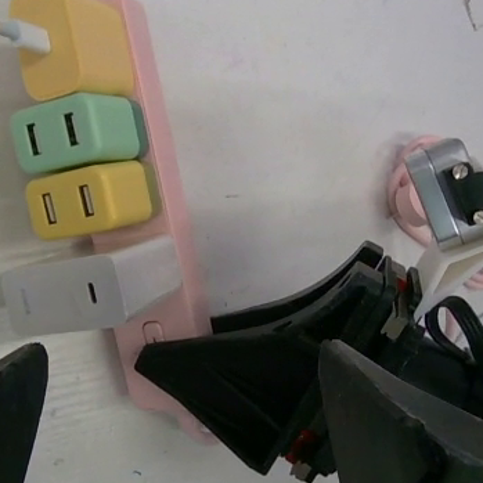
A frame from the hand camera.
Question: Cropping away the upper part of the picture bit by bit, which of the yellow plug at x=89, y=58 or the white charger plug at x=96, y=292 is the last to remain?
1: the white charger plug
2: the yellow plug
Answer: 1: the white charger plug

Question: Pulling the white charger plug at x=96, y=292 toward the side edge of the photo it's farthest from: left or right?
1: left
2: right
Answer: 2: right

